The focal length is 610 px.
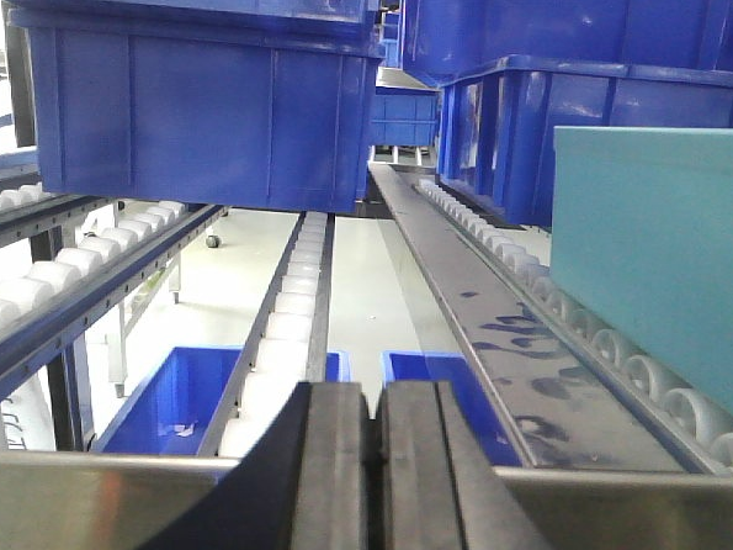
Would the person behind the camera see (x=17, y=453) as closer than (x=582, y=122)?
Yes

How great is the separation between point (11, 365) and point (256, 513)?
0.278 m

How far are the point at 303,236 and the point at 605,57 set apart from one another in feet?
1.440

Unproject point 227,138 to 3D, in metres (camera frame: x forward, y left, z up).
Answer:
(0.592, 0.136, 0.133)

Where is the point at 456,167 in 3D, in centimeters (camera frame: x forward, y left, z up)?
(89.1, -13.2, 15.9)

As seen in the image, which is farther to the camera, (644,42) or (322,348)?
(644,42)

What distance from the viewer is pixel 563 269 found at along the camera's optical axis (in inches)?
15.77

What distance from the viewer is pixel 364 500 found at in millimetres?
81

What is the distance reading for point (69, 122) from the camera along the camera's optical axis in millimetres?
573

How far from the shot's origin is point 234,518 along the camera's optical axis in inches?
2.84

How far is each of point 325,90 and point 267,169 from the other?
9.7 centimetres

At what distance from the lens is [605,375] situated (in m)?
0.288

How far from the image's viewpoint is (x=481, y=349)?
0.940ft

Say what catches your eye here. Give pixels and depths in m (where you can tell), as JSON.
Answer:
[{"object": "roller tracks", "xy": [291, 312], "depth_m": 0.369}, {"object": "floor", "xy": [365, 303]}]

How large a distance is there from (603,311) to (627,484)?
7.57 inches

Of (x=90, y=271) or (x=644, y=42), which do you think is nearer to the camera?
(x=90, y=271)

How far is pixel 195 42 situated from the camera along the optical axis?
548 mm

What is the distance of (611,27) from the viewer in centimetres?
72.6
